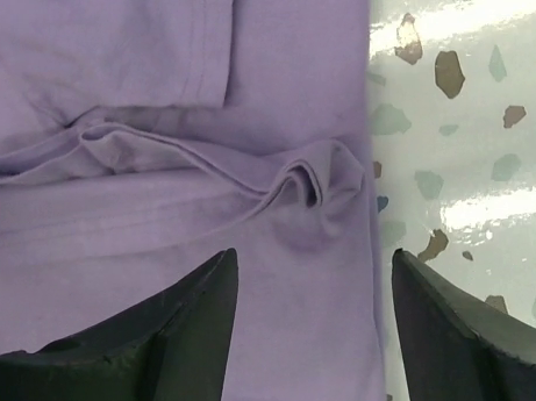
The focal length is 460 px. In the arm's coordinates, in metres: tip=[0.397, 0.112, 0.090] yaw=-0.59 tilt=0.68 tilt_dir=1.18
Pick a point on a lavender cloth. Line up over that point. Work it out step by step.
Lavender cloth: at (79, 206)
Spot straight below the gripper: (336, 217)
Gap right in the image ≈ -0.129 m
Gap up in the image ≈ 0.002 m
Image right, in the arm's axes = (cos(yaw), sin(yaw)) = (cos(-0.59), sin(-0.59)) = (0.831, -0.556)
Image up, in the arm's axes = (-sin(yaw), cos(yaw)) = (0.556, 0.831)
Move = gap right · image right + gap up · image up = -0.129 · (0.831, -0.556) + 0.002 · (0.556, 0.831) = (-0.106, 0.073) m
Target = tip + move = (0.397, 0.112) + (-0.106, 0.073) = (0.291, 0.185) m
Length of the move = √((-0.106)² + 0.073²) = 0.129 m
Lined up before moving (within 0.02 m)? 0.129 ≥ 0.02, so no
